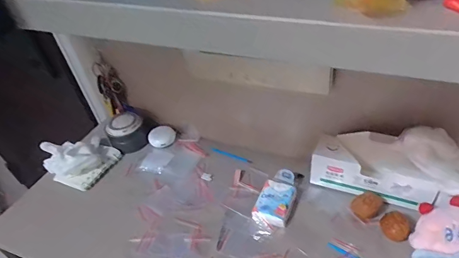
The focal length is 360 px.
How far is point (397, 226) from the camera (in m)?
0.46
